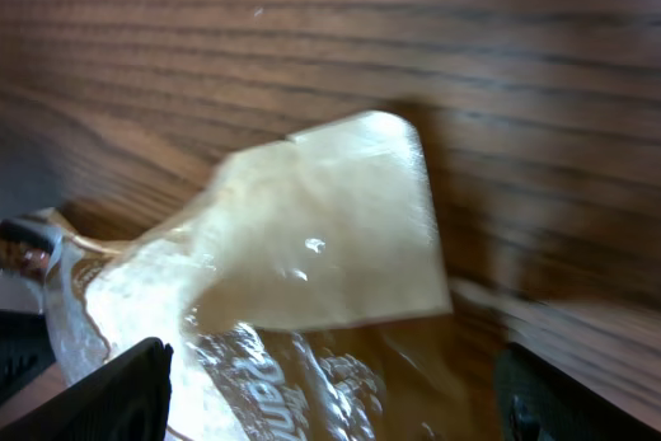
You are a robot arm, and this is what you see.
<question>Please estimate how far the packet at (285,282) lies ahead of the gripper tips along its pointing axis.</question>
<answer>roughly 3.4 cm</answer>
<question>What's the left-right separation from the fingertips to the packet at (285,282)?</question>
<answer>left: 1.7 cm</answer>
